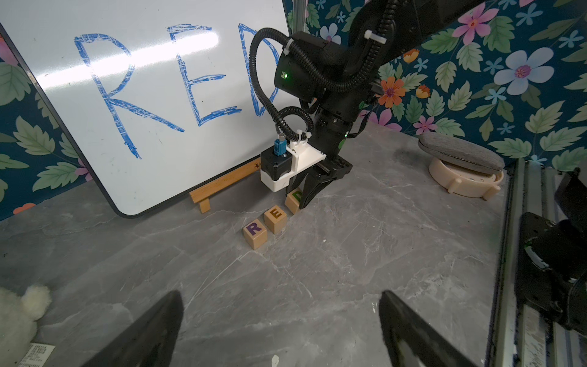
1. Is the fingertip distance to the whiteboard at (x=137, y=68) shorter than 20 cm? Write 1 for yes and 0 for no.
0
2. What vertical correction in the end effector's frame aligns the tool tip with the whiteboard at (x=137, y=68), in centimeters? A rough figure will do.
up by 10
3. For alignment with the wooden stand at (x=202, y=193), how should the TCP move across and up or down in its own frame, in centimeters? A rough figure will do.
left by 15 and down by 9
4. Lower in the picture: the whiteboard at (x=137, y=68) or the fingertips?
the fingertips
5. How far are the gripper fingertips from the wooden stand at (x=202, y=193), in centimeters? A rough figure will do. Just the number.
31
